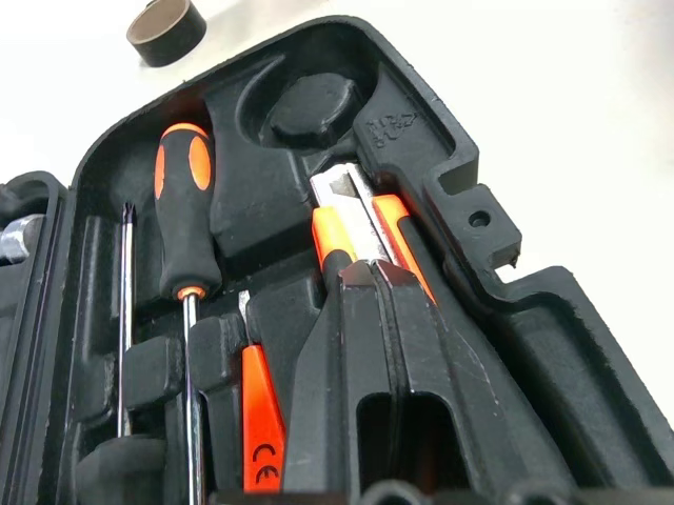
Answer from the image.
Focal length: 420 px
Tell me if the point at (24,324) is nearer to the camera than 27 cm. Answer yes or no.

yes

Please tell me the depth of the point at (65,321) as seen from the camera.

Roughly 13.7 cm.

how far is the point at (536,71) from the point at (8,215) in real life

Looks like 24.4 cm.

From where this photo was taken, how far away is the point at (503,65)?

16.6 cm from the camera.

